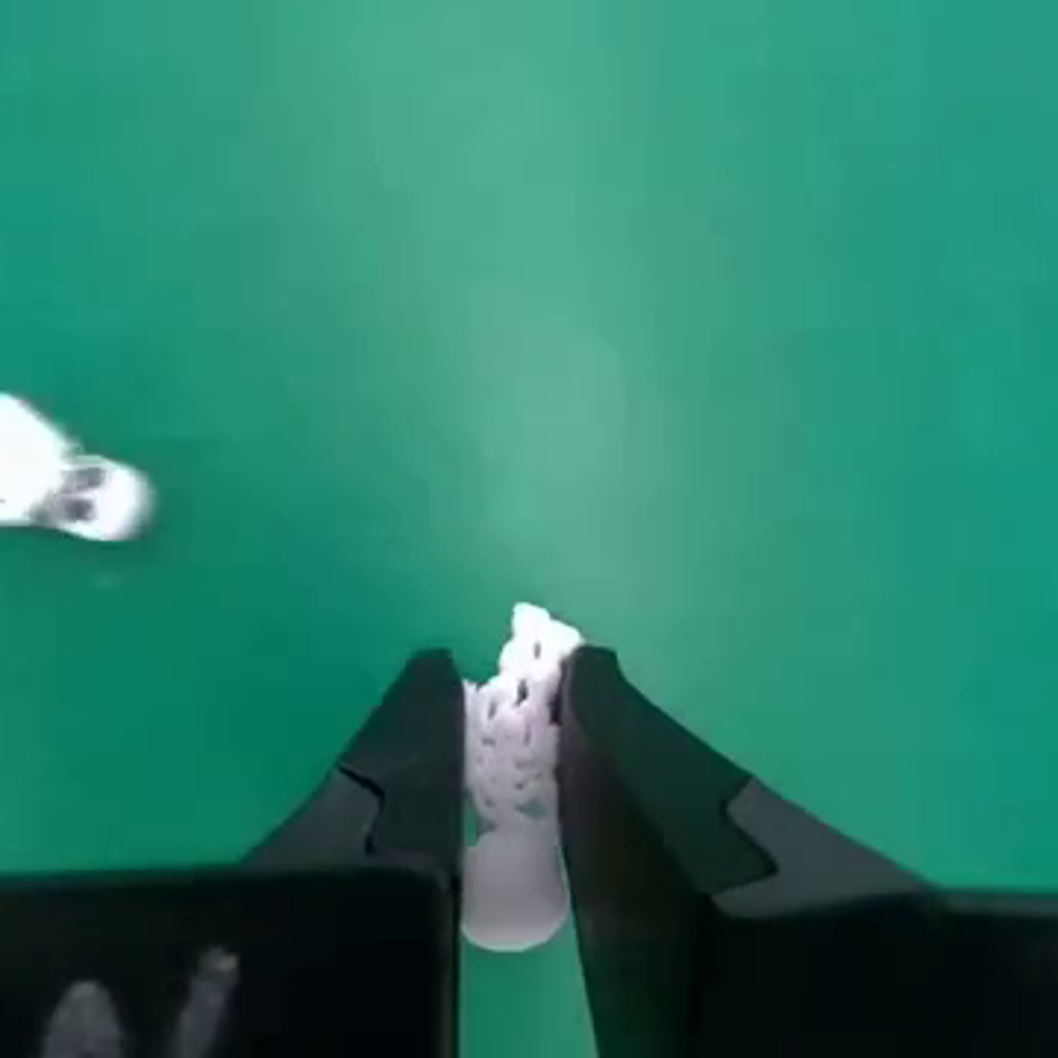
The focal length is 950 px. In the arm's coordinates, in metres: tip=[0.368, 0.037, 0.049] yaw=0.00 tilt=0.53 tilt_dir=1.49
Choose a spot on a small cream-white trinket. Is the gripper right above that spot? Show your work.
Small cream-white trinket: at (512, 792)
Going straight down, the gripper lands at: (530, 693)
Offset right in the image ≈ -0.003 m
Offset up in the image ≈ -0.010 m
Image right, in the arm's axes = (cos(yaw), sin(yaw)) = (cos(0.00), sin(0.00)) = (1.000, 0.000)
Image up, in the arm's axes = (-sin(yaw), cos(yaw)) = (0.000, 1.000)
Move = offset right × image right + offset up × image up = -0.003 × (1.000, 0.000) + (-0.010) × (0.000, 1.000) = (-0.003, -0.010) m
New position = tip + move = (0.368, 0.037) + (-0.003, -0.010) = (0.365, 0.027) m
Distance to move = √((-0.003)² + (-0.010)²) = 0.010 m
Lined up (within 0.02 m)? 0.010 < 0.02, so yes
